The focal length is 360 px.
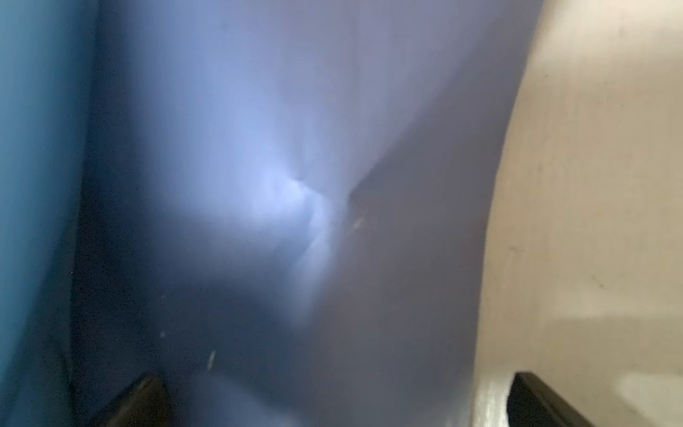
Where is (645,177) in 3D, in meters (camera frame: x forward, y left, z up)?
(0.089, -0.075, 0.009)

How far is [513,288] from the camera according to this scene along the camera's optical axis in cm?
10.9

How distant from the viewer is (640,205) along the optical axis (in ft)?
0.296

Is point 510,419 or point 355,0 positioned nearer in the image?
point 355,0

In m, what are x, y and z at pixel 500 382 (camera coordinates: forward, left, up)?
(0.112, -0.048, -0.047)

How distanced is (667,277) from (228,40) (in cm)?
11.4

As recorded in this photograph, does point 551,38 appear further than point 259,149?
Yes

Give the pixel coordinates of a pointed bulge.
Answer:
[306,199]

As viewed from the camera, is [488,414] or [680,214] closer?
[680,214]

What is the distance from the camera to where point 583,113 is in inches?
3.76

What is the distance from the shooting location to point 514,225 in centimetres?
10.8

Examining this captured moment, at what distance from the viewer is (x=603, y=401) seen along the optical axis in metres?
0.097

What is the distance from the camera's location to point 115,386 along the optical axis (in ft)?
0.315

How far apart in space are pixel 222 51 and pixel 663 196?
0.107 m

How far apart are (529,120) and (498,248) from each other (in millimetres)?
37

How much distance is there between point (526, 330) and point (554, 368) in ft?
0.036

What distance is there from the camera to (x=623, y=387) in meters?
0.094

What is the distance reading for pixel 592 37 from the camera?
93 millimetres
